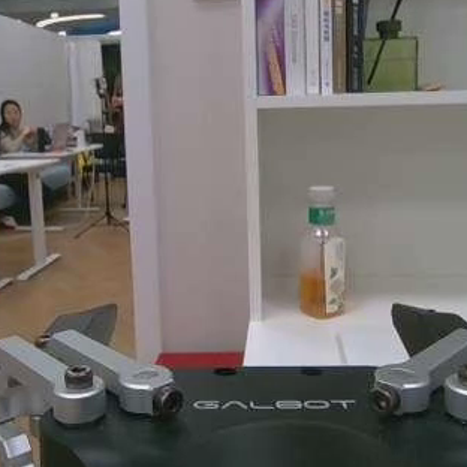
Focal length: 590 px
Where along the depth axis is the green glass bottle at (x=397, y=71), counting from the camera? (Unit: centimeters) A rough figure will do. The camera is 94 centimeters from the green glass bottle at (x=397, y=71).
